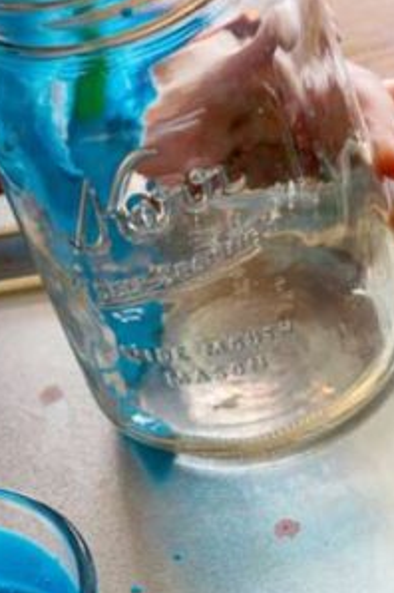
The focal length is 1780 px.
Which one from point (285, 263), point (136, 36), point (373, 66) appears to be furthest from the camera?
point (373, 66)

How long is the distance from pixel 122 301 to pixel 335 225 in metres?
0.06

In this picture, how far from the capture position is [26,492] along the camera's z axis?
0.48 metres

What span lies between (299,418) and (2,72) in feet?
0.39

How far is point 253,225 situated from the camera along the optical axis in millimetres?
462

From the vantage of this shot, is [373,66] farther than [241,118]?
Yes

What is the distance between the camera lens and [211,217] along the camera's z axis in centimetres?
45

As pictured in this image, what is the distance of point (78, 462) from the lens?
48 cm

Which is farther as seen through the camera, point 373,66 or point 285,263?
point 373,66

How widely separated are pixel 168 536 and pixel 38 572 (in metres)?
0.05

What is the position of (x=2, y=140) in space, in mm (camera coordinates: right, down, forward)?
(-48, -38, 435)

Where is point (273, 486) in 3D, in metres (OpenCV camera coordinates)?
(0.02, 0.05, 0.46)

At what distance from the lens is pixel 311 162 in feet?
1.51

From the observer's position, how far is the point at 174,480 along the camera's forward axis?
1.53 ft

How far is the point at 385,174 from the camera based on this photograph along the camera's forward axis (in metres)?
0.49

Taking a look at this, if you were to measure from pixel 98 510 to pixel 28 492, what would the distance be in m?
0.02

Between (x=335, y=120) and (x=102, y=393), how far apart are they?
3.8 inches

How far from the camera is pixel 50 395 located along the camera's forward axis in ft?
1.64

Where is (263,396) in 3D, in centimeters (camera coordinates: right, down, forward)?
(2, 3, 47)

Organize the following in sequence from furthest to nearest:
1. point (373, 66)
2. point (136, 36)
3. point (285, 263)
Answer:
point (373, 66)
point (285, 263)
point (136, 36)

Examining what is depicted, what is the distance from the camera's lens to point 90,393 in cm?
49

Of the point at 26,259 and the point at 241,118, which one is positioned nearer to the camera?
the point at 241,118

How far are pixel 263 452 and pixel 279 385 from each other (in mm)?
18
